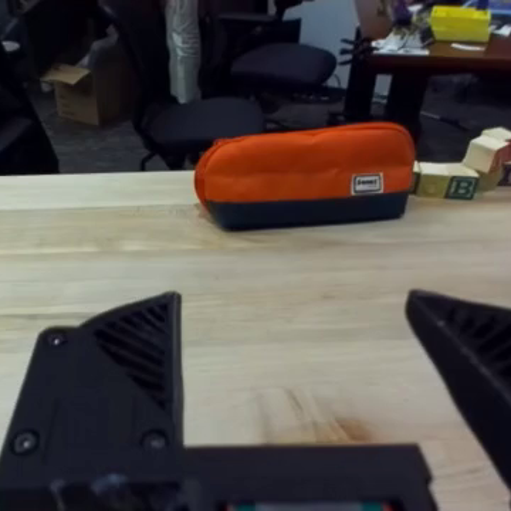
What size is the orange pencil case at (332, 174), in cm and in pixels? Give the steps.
True size ≈ 23.1 cm
Endpoints: (196, 187), (412, 167)
Size in the image = √((412 − 196)² + (187 − 167)²) = 217 px
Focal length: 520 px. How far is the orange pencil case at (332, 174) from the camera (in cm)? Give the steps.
Distance from the camera = focal length × true size ÷ size in the image = 520 × 23.1 ÷ 217 = 55.4 cm
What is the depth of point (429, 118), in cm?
290.8
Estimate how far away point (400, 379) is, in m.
0.386
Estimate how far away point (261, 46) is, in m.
2.210
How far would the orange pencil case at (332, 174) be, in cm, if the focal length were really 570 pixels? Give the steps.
Distance from the camera = focal length × true size ÷ size in the image = 570 × 23.1 ÷ 217 = 60.7 cm
